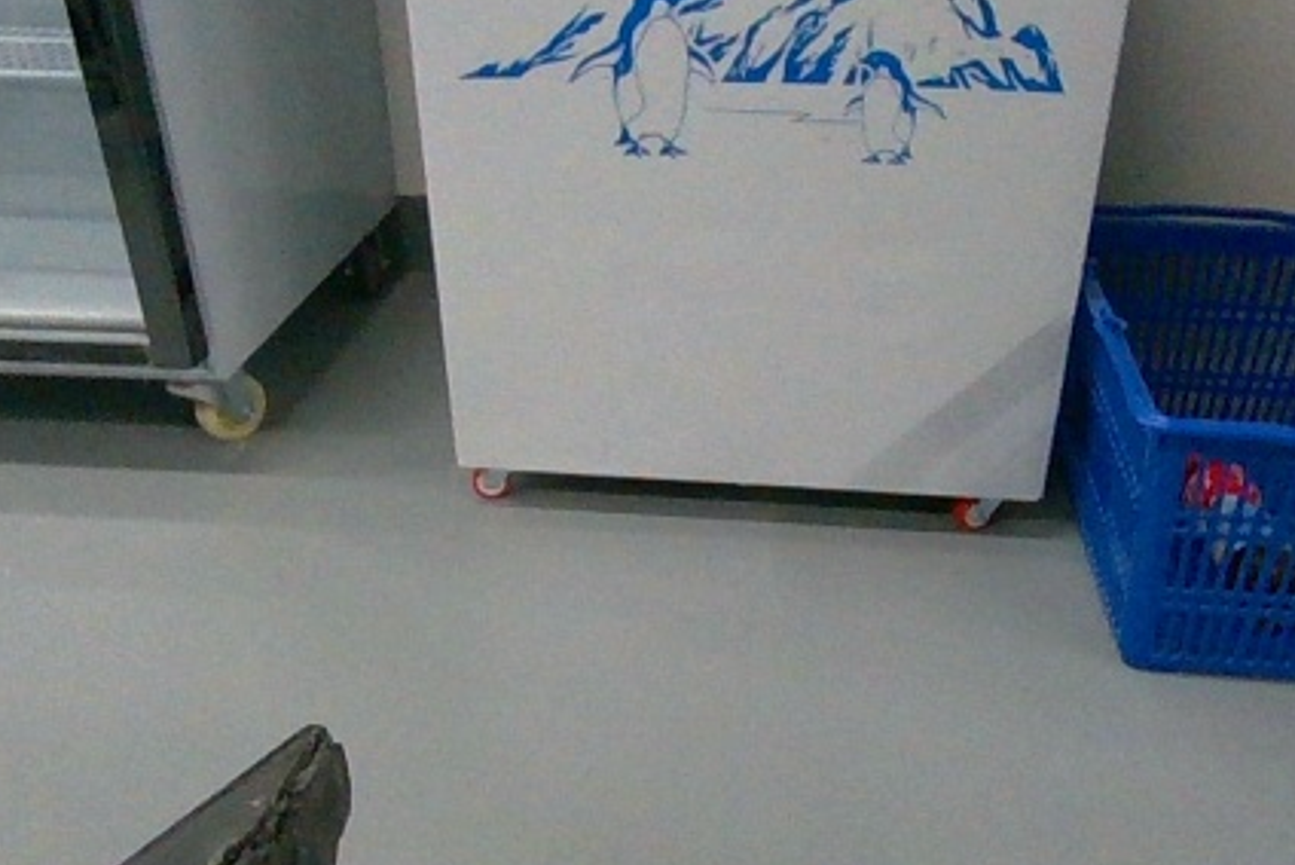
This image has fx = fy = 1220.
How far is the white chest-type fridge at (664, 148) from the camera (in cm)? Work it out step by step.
Actual size ≈ 49.8 cm
Opposite edges: (423, 148), (1101, 148)
Size in the image = 1101 − 423 = 678 px
Distance = focal length × actual size ÷ size in the image = 1220 × 49.8 ÷ 678 = 89.6 cm
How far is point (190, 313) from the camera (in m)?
0.93
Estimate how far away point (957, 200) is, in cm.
89.6
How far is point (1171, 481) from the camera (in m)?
0.83
